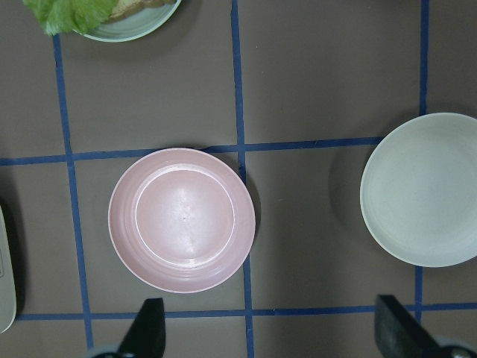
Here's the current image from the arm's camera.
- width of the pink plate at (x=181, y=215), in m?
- 0.203 m
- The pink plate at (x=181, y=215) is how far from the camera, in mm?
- 493 mm
